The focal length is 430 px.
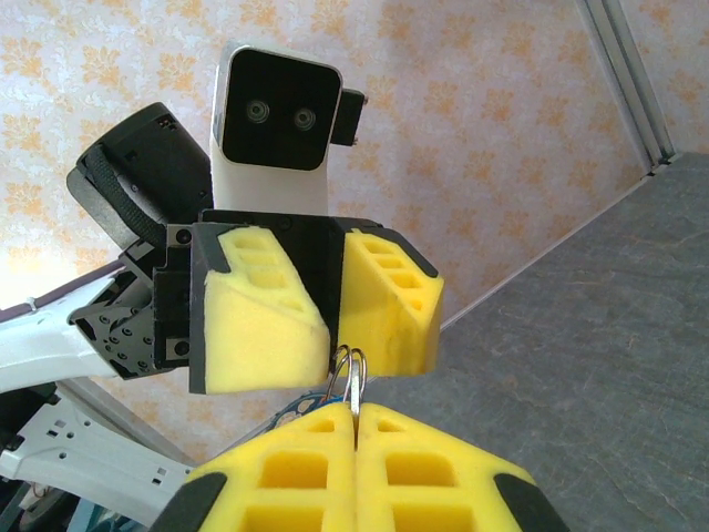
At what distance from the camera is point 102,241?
2.121 ft

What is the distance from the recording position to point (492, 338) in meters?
0.61

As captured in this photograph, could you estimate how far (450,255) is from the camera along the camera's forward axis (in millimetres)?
744

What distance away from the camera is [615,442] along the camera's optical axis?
40.0 cm

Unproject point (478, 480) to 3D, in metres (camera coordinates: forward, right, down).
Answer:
(0.063, 0.017, 0.032)

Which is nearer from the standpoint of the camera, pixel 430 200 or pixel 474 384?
pixel 474 384

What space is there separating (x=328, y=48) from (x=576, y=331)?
0.50m

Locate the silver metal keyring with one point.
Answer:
(349, 376)

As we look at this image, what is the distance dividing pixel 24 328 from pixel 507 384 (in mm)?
486

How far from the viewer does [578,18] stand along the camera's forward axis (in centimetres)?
64.0

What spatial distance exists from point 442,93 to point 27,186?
2.018 feet

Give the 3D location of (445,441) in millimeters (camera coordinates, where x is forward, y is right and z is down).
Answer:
(73, 15, 31)

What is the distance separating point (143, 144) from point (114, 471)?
0.35 m

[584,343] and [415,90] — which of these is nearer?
[584,343]

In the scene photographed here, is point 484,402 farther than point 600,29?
No

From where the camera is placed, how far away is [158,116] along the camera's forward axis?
220 millimetres

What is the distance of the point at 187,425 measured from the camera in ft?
2.56

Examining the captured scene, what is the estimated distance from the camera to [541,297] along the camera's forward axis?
23.96 inches
